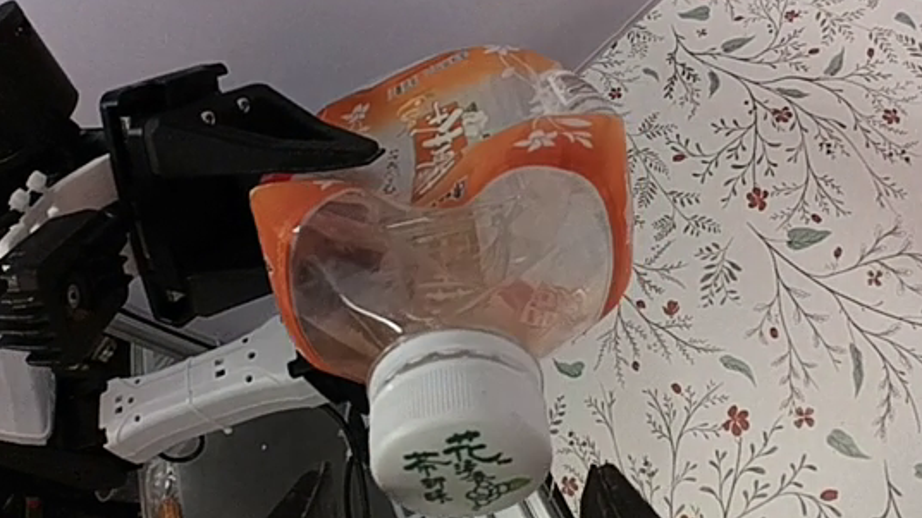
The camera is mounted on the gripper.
Depth relative to the camera, the bottle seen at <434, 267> vs the white cap seen at <460, 431>: closer or farther?
(A) farther
(B) closer
(A)
On screen, is the white cap seen at <460, 431> positioned down or up compared with the bottle?
(A) down
(B) up
(A)
